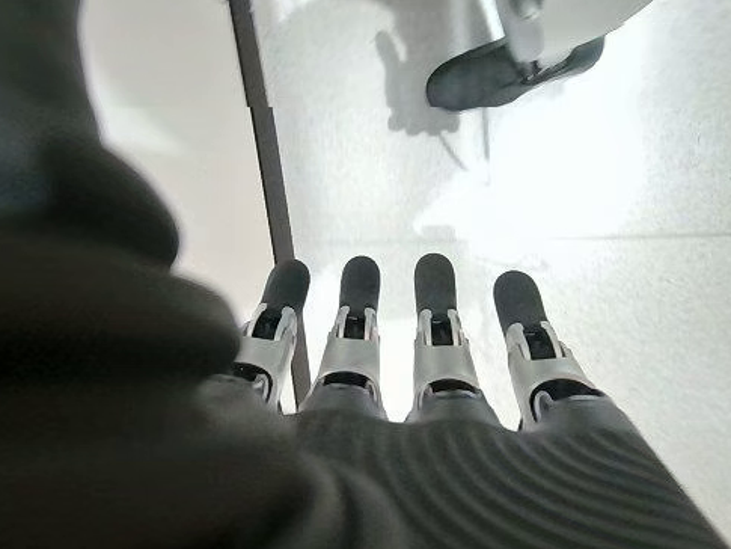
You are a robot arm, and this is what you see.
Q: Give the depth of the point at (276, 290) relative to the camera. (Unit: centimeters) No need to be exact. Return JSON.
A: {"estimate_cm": 13}
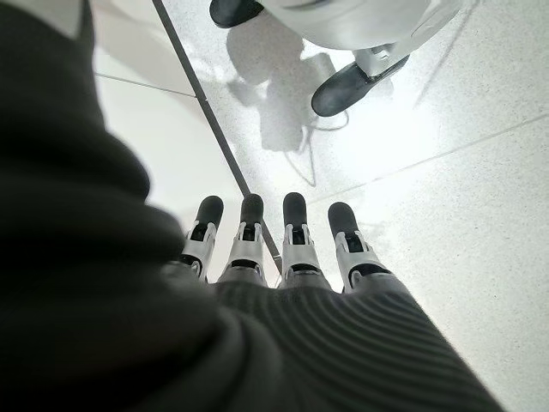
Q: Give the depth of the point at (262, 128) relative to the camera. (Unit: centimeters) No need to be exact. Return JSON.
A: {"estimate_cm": 53}
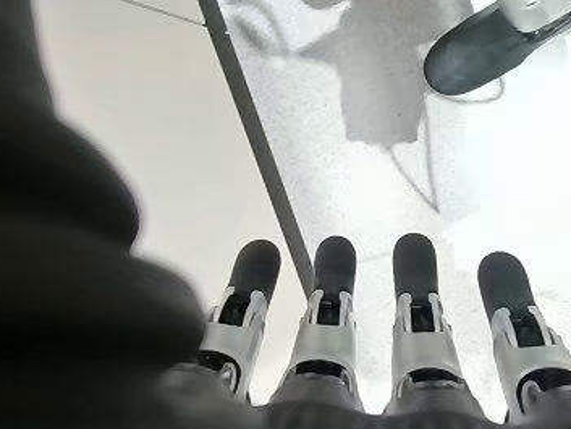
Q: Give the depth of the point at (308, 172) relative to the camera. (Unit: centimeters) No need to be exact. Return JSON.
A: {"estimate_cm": 56}
